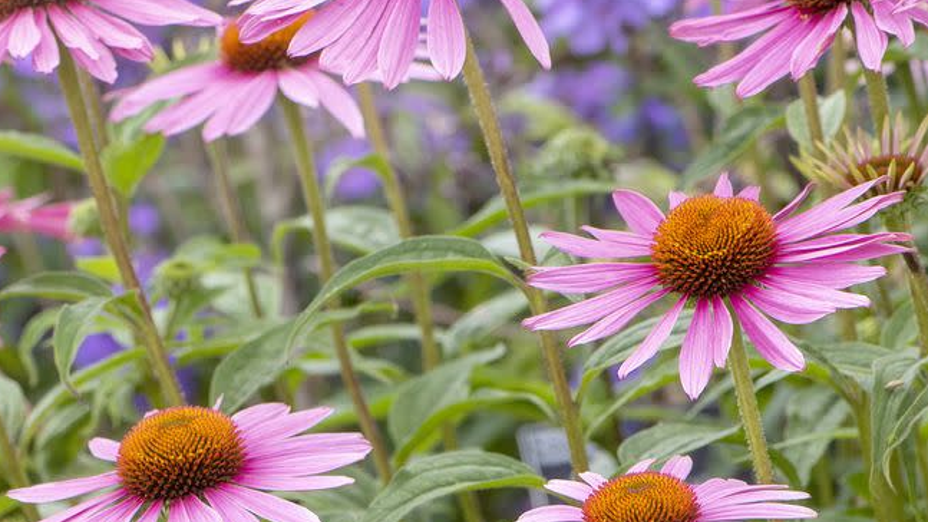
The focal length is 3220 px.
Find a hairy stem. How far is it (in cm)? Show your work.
Pixel: (525, 251)
Edge pixels: (468, 40), (584, 469)
Size in the image = √((584 - 468)² + (469 - 40)²) = 444 px
True size ≈ 12.5 cm
Distance from the camera = focal length · true size / size in the image = 3220 · 12.5 / 444 = 90.7 cm
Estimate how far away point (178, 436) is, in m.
0.840
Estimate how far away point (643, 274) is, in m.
0.851
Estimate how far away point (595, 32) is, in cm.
136.1
